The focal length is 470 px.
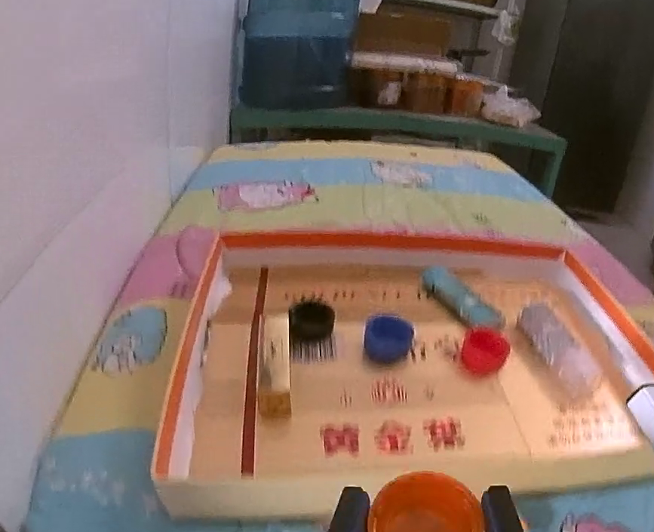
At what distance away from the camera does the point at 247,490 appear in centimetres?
16.7

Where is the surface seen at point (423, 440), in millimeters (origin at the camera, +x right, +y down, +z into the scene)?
(48, 89, 221)

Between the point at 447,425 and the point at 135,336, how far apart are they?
8.31 inches

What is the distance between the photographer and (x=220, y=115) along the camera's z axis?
0.87 meters

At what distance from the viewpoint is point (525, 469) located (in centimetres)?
17.6

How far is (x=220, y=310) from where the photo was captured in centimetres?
31.5

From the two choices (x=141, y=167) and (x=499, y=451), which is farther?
(x=141, y=167)

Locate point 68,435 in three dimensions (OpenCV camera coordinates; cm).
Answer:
(-15.1, 8.2, 22.0)

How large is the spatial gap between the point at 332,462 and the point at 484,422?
8.8 cm

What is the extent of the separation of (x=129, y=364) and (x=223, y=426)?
0.289ft

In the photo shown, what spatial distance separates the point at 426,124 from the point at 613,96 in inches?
56.51

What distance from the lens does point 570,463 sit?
0.581 ft

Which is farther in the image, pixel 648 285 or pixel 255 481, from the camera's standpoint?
pixel 648 285

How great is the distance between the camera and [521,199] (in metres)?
0.59

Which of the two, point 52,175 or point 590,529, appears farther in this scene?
point 52,175

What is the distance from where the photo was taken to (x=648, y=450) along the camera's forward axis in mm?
178

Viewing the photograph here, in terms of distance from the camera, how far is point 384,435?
8.78 inches

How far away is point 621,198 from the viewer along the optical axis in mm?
2138

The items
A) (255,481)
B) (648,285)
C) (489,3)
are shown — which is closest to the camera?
(255,481)

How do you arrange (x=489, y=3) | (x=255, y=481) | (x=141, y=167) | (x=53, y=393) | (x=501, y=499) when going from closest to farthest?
(x=501, y=499)
(x=255, y=481)
(x=53, y=393)
(x=141, y=167)
(x=489, y=3)

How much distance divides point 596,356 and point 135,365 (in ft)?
1.03

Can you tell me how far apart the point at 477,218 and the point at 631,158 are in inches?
84.97

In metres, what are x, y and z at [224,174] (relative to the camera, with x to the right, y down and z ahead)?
(-0.140, -0.126, 0.610)
